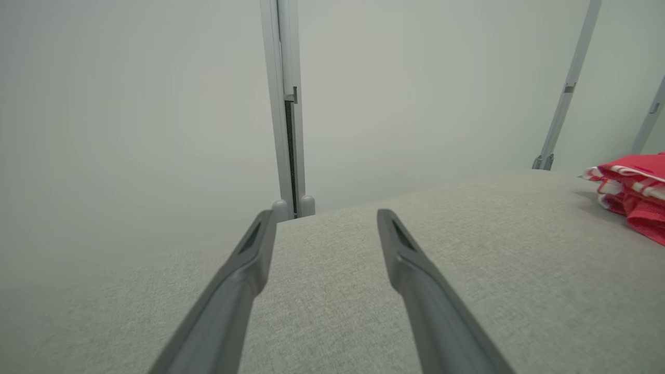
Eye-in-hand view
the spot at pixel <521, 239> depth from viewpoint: 27.6 centimetres
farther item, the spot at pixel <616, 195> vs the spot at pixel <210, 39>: The spot at pixel <210, 39>
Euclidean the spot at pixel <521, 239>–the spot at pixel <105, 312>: 40.8 centimetres
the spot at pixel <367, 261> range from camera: 24.9 centimetres
